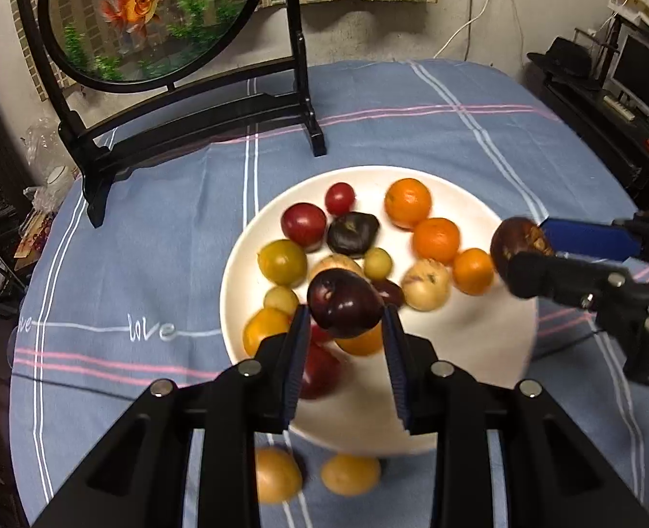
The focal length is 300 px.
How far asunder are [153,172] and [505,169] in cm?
47.6

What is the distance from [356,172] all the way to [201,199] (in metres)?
0.184

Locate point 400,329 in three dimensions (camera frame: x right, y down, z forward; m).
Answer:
(0.027, 0.024, 0.103)

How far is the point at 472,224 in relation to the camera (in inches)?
9.97

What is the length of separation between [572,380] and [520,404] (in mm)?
216

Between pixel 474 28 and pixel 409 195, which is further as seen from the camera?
pixel 474 28

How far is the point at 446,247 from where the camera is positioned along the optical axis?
225mm

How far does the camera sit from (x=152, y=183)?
0.352 metres

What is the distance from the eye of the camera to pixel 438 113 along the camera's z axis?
36.2 cm

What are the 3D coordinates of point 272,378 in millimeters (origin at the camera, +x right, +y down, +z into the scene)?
(-15, 33, 81)

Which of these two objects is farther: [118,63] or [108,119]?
[108,119]

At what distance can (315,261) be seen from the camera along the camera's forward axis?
0.863ft

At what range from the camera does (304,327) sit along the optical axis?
0.365 feet

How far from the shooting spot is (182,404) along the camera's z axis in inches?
2.77

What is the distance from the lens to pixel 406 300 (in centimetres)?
22.1

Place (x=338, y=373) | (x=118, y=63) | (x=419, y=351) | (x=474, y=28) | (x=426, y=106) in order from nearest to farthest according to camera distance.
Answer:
1. (x=419, y=351)
2. (x=338, y=373)
3. (x=118, y=63)
4. (x=426, y=106)
5. (x=474, y=28)

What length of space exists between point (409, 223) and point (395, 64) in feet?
1.294

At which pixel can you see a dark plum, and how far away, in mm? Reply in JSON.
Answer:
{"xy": [344, 303], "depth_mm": 112}
